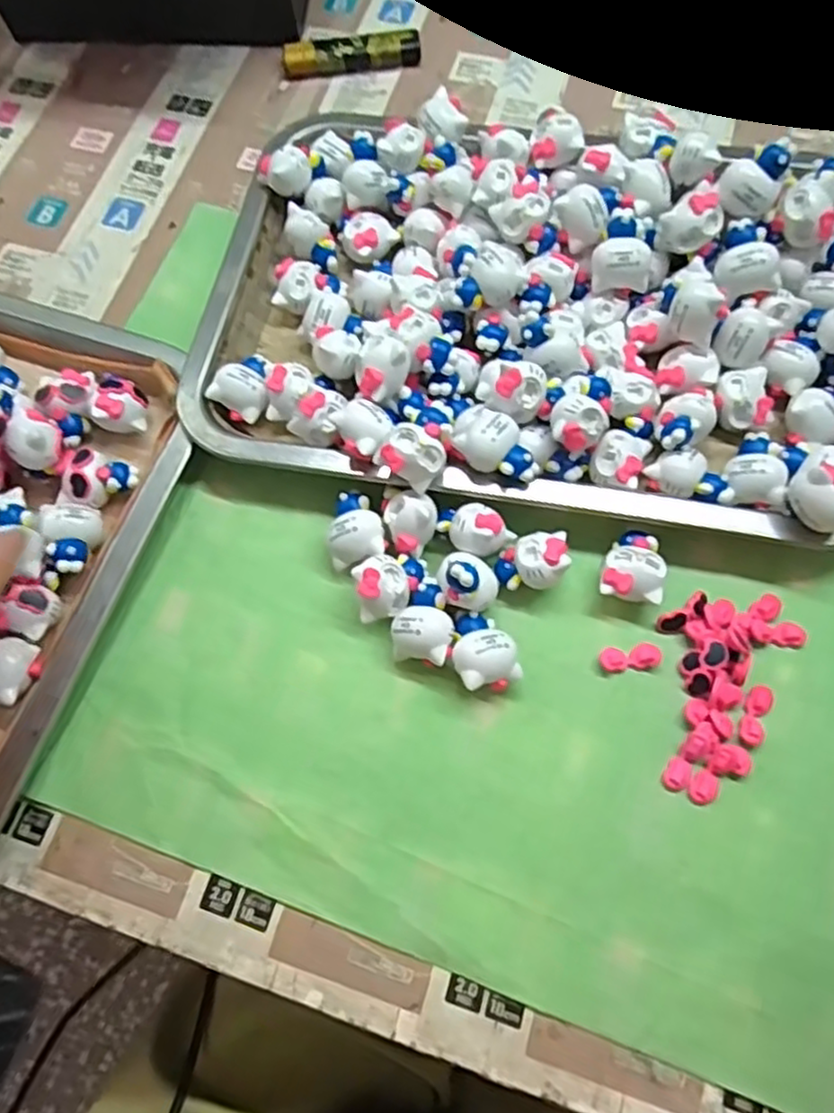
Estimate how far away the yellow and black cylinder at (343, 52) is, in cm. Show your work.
Edge pixels: (281, 62), (421, 47)
Physical size ≈ 8.2 cm
Size in the image = √((421 − 281)² + (62 − 47)²) = 141 px
Focal length ≈ 720 px
Distance from the camera = focal length × physical size ÷ size in the image = 720 × 8.2 ÷ 141 = 41.9 cm
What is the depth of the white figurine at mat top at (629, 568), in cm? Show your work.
Edge pixels: (633, 531), (633, 603)
Physical size ≈ 3.0 cm
Size in the image = 603 − 531 = 72 px
Distance from the camera = focal length × physical size ÷ size in the image = 720 × 3.0 ÷ 72 = 30.0 cm
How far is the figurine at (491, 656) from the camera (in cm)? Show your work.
Edge pixels: (450, 656), (517, 656)
Physical size ≈ 2.7 cm
Size in the image = 517 − 450 = 67 px
Distance from the camera = focal length × physical size ÷ size in the image = 720 × 2.7 ÷ 67 = 29.0 cm
